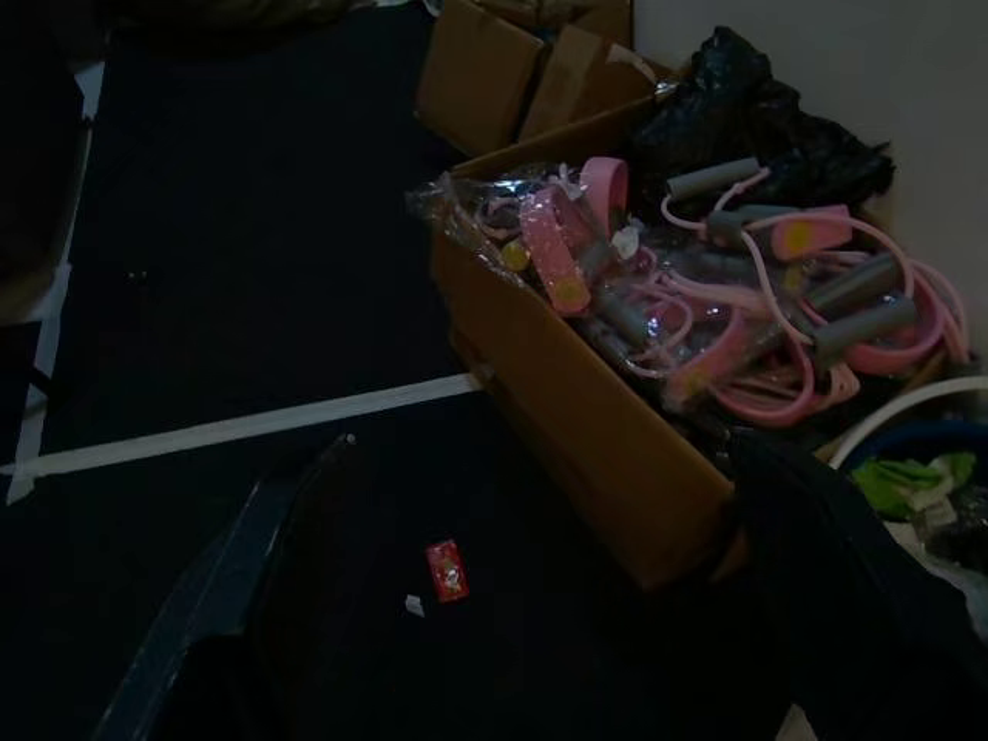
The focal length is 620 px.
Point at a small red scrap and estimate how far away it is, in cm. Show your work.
Position in the image: (443, 554)
Edges: (439, 544), (455, 599)
Span in pixels = √((455 − 439)² + (599 − 544)²) = 57 px
True span ≈ 6.7 cm
Depth = focal length × true span ÷ span in pixels = 620 × 6.7 ÷ 57 = 72.9 cm
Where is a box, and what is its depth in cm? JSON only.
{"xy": [485, 62], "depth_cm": 101.9}
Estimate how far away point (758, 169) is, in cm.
67.6
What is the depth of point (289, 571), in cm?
7.6
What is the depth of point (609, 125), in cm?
77.8
